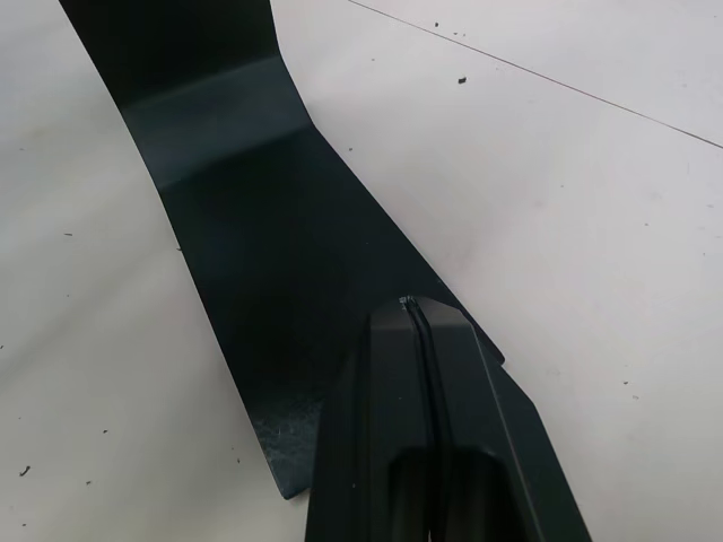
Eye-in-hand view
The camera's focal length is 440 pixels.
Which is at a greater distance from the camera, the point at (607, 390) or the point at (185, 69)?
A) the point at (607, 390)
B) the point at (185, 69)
B)
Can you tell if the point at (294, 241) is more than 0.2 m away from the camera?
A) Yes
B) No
B)
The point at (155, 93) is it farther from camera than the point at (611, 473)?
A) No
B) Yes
B)
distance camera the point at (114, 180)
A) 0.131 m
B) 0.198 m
A)
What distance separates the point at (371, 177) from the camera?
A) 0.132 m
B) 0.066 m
A)
